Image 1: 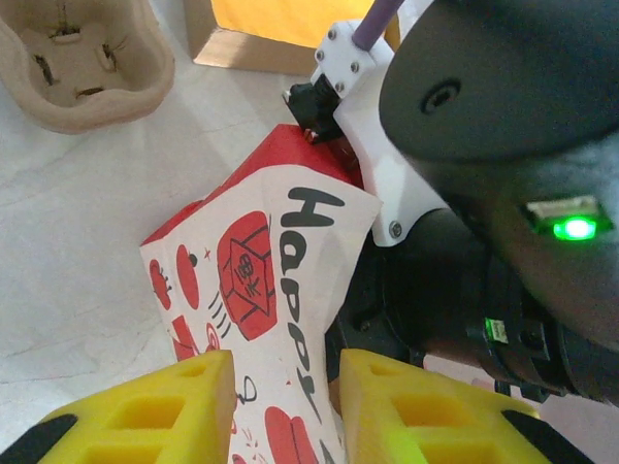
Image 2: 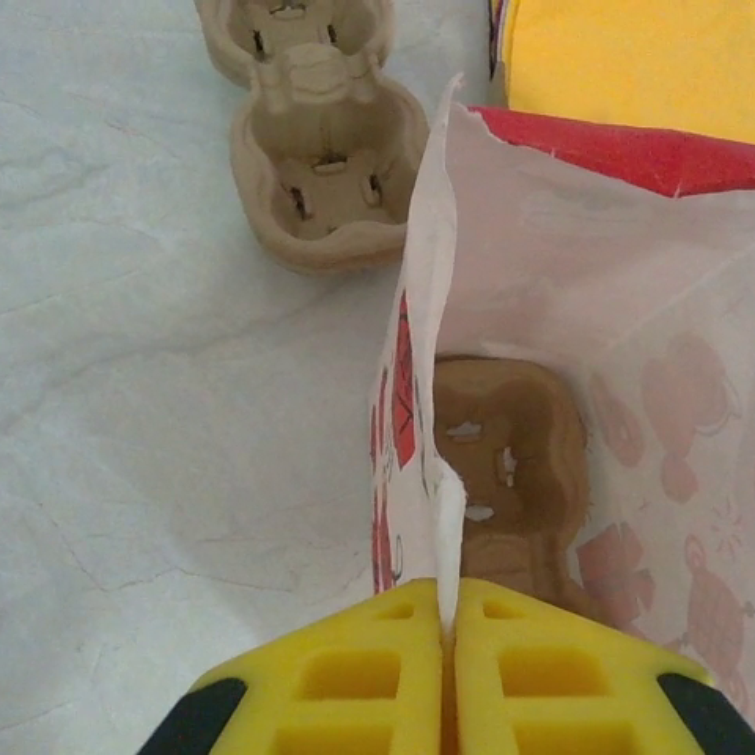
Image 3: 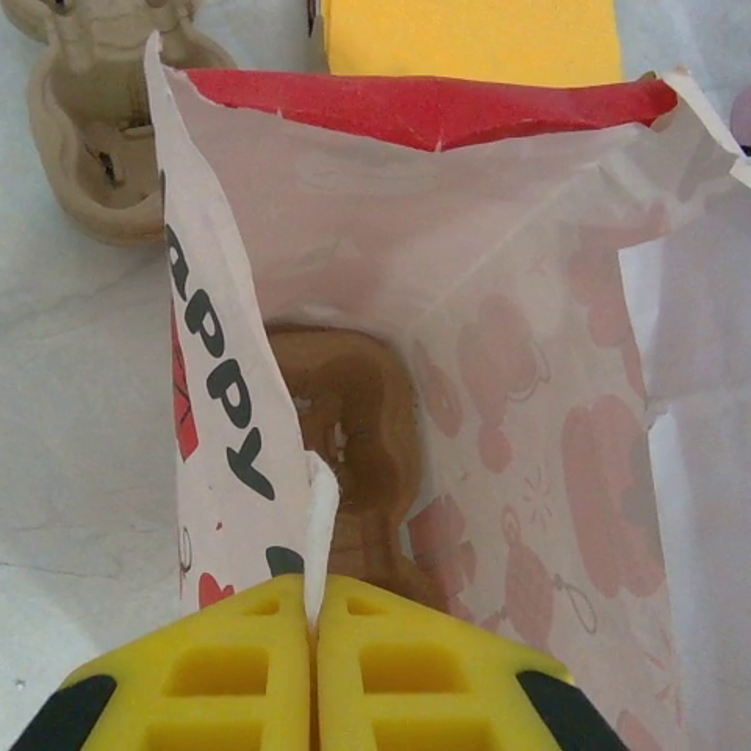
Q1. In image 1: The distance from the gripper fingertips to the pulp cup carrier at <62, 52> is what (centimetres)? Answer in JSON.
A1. {"result_cm": 29.2}

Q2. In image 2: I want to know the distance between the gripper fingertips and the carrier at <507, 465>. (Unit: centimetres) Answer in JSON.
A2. {"result_cm": 26.4}

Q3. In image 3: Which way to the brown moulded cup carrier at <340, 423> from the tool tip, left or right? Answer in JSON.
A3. {"result": "right"}

